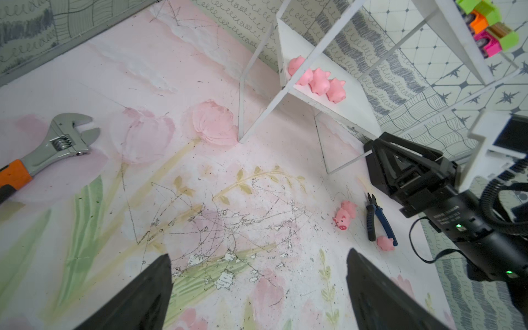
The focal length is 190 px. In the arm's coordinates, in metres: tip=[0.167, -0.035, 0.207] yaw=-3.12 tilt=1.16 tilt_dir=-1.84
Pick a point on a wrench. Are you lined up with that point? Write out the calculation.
Wrench: at (57, 143)
Where the gripper would land, going straight down: (173, 284)
Gap right in the picture ≈ -0.170 m
Gap up in the picture ≈ 0.134 m
Picture right, in the arm's axes = (cos(yaw), sin(yaw)) = (cos(-3.12), sin(-3.12)) = (-1.000, -0.022)
Picture up, in the arm's axes = (-sin(yaw), cos(yaw)) = (0.022, -1.000)
Move = gap right × picture right + gap up × picture up = -0.170 × (-1.000, -0.022) + 0.134 × (0.022, -1.000) = (0.173, -0.130) m
Target = tip + move = (0.167, -0.035) + (0.173, -0.130) = (0.340, -0.165) m
Distance to move = √(0.173² + (-0.130)²) = 0.216 m
Lined up (within 0.02 m)? 0.216 ≥ 0.02, so no
